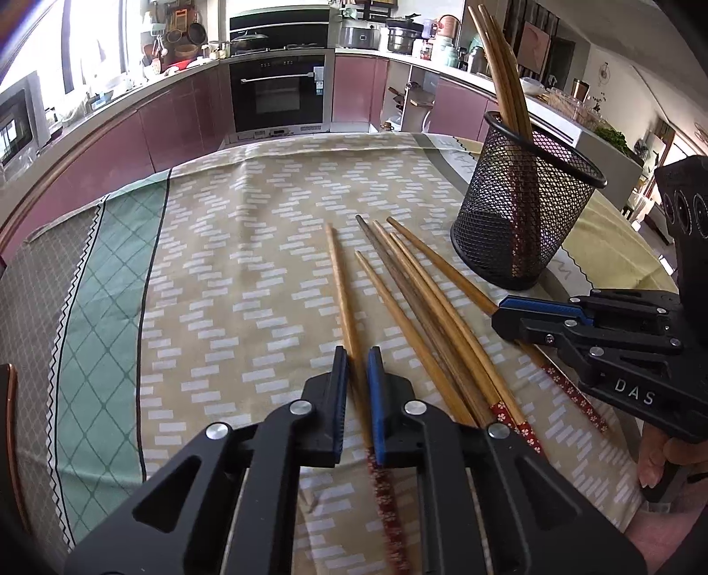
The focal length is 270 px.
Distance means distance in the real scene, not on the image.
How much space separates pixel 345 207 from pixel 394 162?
0.097 metres

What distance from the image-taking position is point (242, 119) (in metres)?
1.802

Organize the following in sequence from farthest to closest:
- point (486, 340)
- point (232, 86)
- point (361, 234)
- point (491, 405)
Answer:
point (232, 86) → point (361, 234) → point (486, 340) → point (491, 405)

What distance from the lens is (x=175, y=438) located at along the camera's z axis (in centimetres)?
9.3

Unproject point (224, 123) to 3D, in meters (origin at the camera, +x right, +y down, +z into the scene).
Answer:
(-1.082, -1.344, 1.753)

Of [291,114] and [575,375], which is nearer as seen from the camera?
[575,375]

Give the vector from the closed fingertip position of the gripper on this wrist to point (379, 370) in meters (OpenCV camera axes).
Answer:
(0.009, -0.003, -0.031)

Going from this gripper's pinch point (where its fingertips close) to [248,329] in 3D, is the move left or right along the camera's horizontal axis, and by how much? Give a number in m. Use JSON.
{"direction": "left", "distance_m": 0.056}

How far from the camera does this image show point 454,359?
0.432 ft

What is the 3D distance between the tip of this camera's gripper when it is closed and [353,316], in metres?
0.024

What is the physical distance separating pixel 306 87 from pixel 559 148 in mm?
2235

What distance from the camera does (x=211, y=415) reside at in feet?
0.341

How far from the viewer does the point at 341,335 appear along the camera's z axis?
13.8 centimetres

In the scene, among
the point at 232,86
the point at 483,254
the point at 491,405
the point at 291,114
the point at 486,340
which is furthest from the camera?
the point at 291,114

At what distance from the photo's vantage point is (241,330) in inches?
5.26

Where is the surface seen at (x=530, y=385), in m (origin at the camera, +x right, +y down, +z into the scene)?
(0.099, 0.056, 0.124)

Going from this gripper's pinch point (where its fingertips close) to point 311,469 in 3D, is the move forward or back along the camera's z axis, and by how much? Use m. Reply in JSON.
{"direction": "back", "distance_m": 0.035}

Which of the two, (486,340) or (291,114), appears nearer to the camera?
(486,340)

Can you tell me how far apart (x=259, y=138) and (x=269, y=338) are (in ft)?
7.812

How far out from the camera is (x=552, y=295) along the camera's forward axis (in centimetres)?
16.7

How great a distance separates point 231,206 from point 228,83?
217.0cm

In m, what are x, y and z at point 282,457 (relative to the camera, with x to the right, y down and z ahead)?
(-0.018, 0.041, 0.055)

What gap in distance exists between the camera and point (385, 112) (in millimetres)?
1739

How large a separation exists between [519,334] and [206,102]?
2.080 m

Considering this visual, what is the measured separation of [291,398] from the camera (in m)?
0.115

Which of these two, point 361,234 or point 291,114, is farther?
point 291,114

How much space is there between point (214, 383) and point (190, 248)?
0.102m
